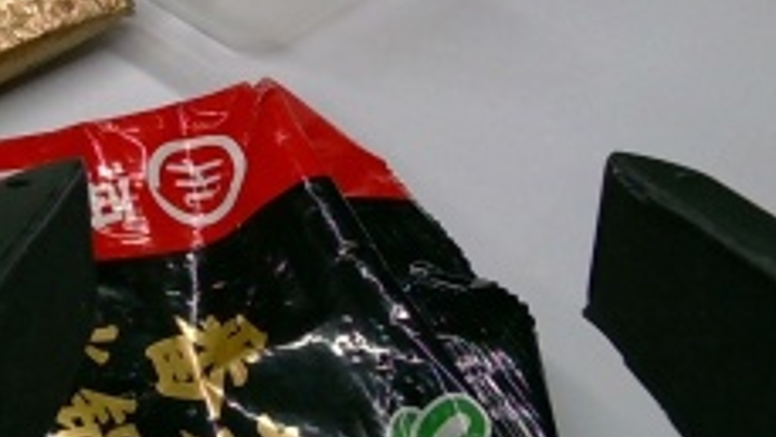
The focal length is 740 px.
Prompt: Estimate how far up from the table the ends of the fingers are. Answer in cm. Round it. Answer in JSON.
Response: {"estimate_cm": 8}

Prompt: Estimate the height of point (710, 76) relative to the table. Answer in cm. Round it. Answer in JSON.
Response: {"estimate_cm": 0}

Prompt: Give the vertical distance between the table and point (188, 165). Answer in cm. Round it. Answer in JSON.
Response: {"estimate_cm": 3}

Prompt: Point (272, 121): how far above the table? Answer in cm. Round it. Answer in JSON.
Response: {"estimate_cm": 3}

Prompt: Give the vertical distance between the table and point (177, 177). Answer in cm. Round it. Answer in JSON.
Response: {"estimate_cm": 3}

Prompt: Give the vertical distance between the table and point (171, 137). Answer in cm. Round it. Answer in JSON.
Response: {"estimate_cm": 3}

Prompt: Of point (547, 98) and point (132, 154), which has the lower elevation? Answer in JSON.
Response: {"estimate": "point (547, 98)"}

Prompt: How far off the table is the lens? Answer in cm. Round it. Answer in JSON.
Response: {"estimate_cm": 16}

